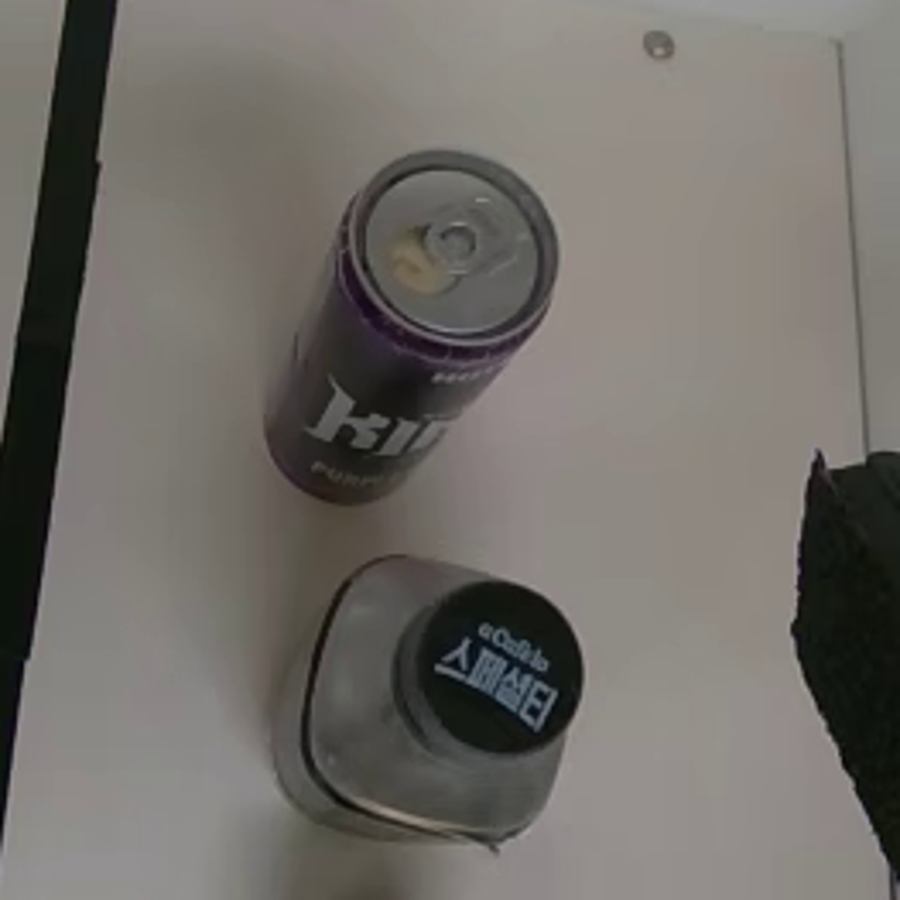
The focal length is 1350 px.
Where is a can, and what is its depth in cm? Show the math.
Location: (408, 326)
Endpoints: (318, 295), (503, 367)
Apparent size = √((503 - 318)² + (367 - 295)²) = 199 px
Physical size ≈ 5.2 cm
Depth = focal length × physical size / apparent size = 1350 × 5.2 / 199 = 35.3 cm
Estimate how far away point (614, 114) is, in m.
0.548
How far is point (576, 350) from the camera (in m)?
0.509
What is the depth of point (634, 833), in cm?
45.7
